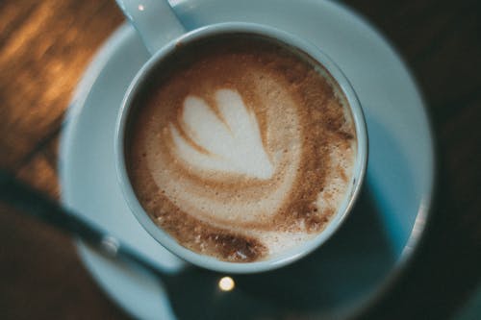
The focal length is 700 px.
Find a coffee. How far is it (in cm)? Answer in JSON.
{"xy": [240, 147], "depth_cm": 25.2}
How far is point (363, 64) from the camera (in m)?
0.263
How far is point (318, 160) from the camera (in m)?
0.250
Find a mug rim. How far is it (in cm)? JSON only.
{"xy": [288, 253], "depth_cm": 23.8}
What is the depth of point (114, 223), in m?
0.263
